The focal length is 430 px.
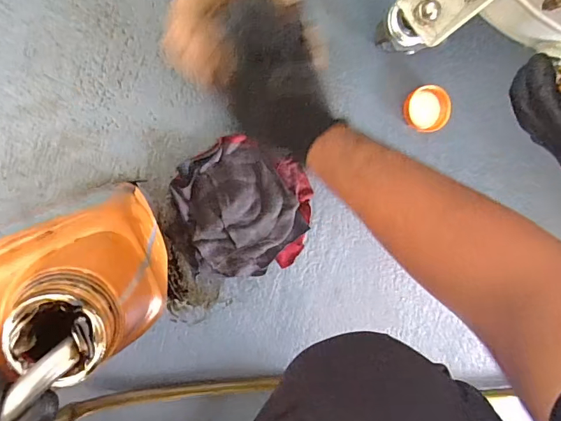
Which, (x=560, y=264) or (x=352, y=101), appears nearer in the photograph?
(x=560, y=264)

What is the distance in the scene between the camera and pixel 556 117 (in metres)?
0.391

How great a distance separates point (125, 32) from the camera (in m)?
0.449

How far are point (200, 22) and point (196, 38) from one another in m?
0.017

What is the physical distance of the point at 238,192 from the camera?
48.4 centimetres

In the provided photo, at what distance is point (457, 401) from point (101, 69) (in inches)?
17.07

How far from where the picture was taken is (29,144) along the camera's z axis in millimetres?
437

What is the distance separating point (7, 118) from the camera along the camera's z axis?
431 mm

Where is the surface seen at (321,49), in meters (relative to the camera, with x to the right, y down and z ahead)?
(0.045, -0.181, 0.493)

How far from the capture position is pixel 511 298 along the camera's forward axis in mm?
286

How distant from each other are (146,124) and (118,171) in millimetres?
60

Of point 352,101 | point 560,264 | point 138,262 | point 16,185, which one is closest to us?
point 138,262

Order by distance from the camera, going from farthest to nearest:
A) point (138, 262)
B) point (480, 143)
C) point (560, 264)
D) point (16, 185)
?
point (480, 143) → point (16, 185) → point (560, 264) → point (138, 262)

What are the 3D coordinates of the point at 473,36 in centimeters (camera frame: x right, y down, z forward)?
(22.9, -20.8, 54.0)

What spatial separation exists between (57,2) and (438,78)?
17.58 inches

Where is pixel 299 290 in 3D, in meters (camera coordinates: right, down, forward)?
(0.022, 0.098, 0.532)

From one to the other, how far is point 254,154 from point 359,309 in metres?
0.239

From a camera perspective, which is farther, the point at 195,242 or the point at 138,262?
the point at 195,242

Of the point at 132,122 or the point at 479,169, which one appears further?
the point at 479,169

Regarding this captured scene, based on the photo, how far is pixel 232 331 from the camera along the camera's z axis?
1.703 feet

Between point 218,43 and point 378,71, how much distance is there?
196 millimetres

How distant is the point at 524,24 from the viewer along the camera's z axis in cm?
42.7

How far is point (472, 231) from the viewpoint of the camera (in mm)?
315
